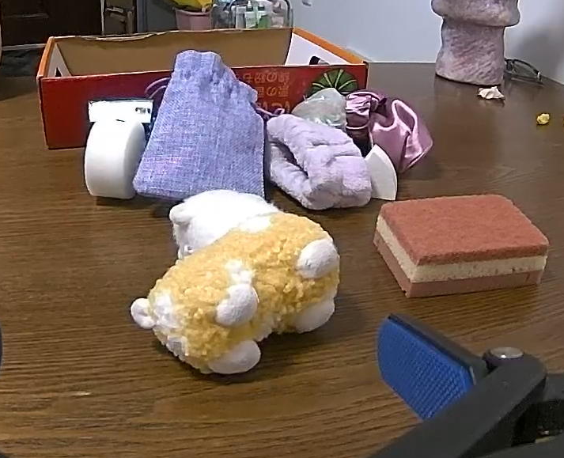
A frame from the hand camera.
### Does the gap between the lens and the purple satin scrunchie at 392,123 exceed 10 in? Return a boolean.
True

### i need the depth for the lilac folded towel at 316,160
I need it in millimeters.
424 mm.

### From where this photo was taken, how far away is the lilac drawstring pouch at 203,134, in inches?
16.8 in.

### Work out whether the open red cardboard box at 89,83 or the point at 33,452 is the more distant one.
The open red cardboard box at 89,83.

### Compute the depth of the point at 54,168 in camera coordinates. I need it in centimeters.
48.7 cm.

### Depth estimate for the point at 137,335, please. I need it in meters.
0.304 m.

